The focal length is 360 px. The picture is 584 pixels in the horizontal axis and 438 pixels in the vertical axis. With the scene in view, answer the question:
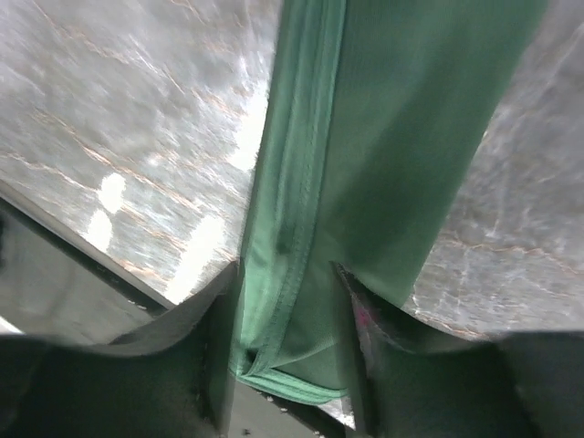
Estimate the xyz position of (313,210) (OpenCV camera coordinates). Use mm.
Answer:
(11, -4, 167)

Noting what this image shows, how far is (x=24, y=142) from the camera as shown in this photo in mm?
215

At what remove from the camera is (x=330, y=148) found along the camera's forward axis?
155 mm

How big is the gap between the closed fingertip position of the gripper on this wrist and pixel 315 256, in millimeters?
31

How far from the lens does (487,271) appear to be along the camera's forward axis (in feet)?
0.515

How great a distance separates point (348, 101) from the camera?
0.145 meters

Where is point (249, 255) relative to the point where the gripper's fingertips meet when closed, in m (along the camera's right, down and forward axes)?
(-0.019, -0.002, 0.038)

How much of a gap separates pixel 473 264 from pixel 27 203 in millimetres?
272

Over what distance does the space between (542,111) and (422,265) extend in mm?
78

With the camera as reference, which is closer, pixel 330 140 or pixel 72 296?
pixel 330 140

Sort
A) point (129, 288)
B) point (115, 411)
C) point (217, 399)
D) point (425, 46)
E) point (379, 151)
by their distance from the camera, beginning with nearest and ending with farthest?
point (115, 411) < point (217, 399) < point (425, 46) < point (379, 151) < point (129, 288)

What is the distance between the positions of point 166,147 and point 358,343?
0.144 metres

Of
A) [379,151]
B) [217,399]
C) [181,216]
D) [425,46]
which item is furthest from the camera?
[181,216]

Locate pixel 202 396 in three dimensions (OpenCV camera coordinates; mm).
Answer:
(-19, 37, 75)

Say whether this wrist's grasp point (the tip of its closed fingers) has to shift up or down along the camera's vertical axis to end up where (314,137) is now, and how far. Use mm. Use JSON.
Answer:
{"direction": "up", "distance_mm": 56}

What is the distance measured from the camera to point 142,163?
0.631ft

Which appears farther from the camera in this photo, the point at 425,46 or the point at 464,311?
the point at 464,311

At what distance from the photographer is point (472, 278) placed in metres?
0.161

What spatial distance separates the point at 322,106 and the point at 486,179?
72 millimetres

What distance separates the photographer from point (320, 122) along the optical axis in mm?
150

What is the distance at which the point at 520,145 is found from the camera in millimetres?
133

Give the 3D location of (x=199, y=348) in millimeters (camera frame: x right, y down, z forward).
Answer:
(-18, 26, 72)

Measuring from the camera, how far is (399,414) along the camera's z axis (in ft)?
0.198

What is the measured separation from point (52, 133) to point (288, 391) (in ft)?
0.674

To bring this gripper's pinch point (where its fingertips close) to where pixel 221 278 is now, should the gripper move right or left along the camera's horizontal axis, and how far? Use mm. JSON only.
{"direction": "left", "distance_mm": 22}

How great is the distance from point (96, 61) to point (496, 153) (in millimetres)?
188

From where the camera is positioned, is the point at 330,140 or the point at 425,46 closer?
the point at 425,46
